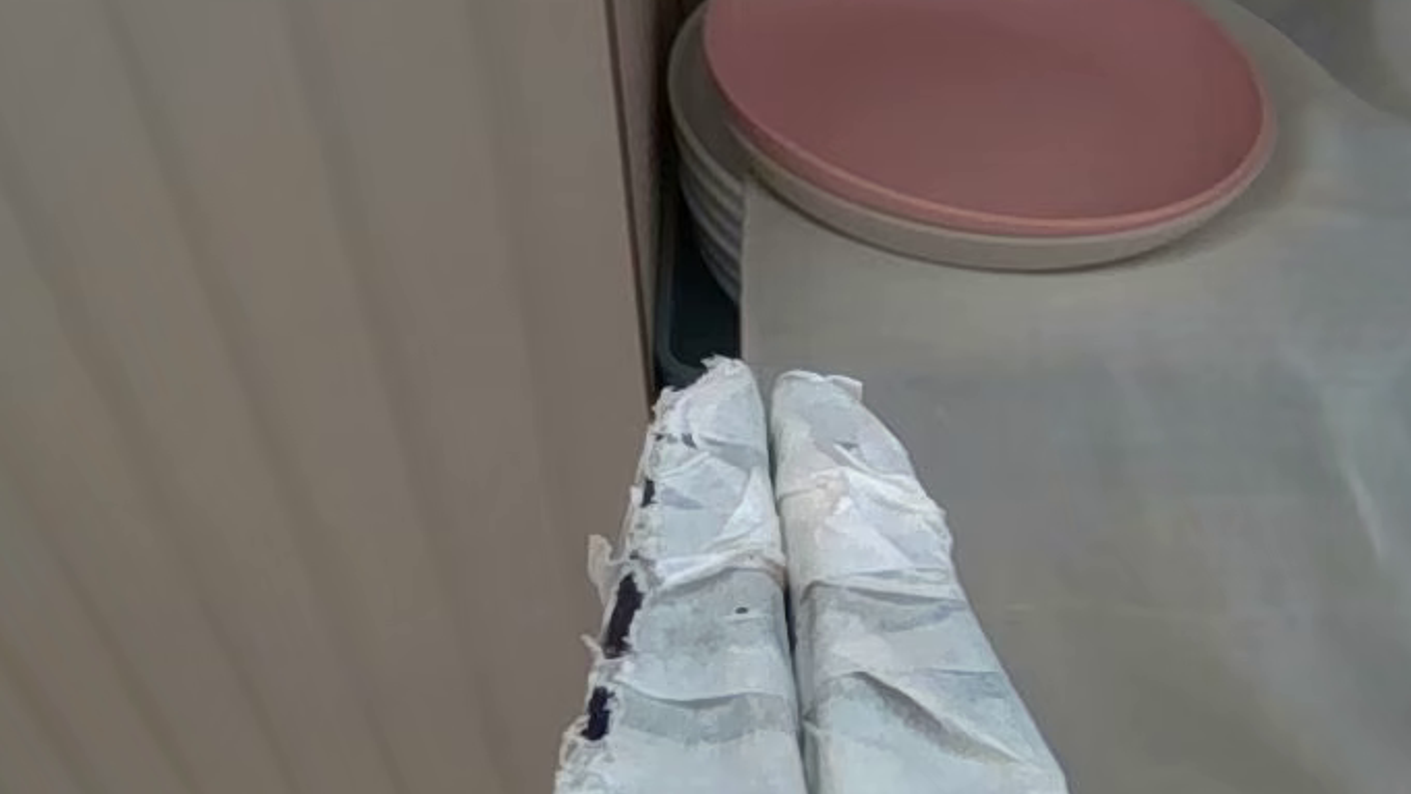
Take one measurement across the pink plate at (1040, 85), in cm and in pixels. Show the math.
Actual size ≈ 19.1 cm
Opposite edges: (704, 48), (1266, 110)
Size in the image = √((1266 − 704)² + (110 − 48)²) = 565 px
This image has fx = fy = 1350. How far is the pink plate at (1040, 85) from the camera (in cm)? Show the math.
Distance = focal length × actual size ÷ size in the image = 1350 × 19.1 ÷ 565 = 45.6 cm
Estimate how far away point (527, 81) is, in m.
0.310
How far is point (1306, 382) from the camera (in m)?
0.408
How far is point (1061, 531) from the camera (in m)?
0.426
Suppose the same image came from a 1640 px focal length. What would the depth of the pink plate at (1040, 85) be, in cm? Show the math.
Distance = focal length × actual size ÷ size in the image = 1640 × 19.1 ÷ 565 = 55.4 cm
